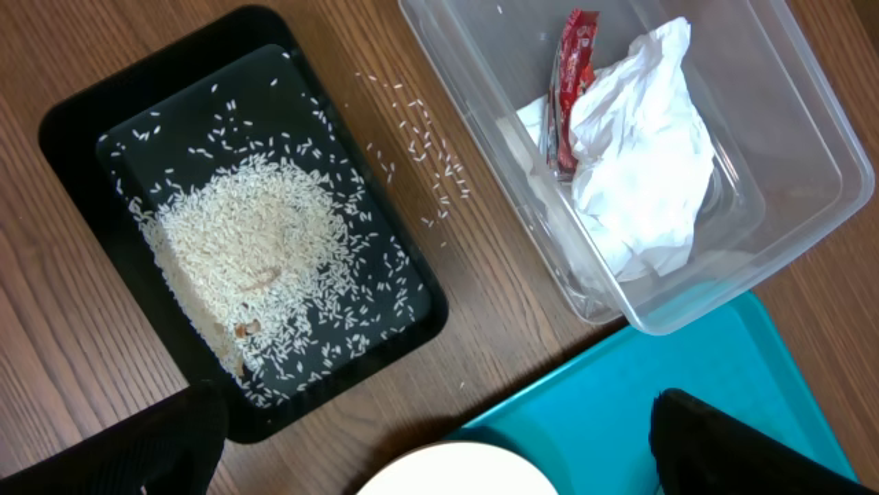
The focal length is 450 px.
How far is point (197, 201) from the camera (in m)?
0.342
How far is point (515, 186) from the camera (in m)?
0.361
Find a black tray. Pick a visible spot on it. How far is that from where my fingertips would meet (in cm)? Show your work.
Where the fingertips would meet: pixel (437, 407), depth ≈ 9.5 cm
Black tray: pixel (114, 105), depth ≈ 31.9 cm
Forward = object depth − fingertip depth = 31.9 − 9.5 = 22.4 cm
Right of the fingertips ≈ -23.5 cm
Down from the fingertips ≈ -13.8 cm
Straight-line distance = √(forward² + right² + down²) = √(22.4² + (-23.5)² + (-13.8)²) = 35.3 cm
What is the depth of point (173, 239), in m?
0.341
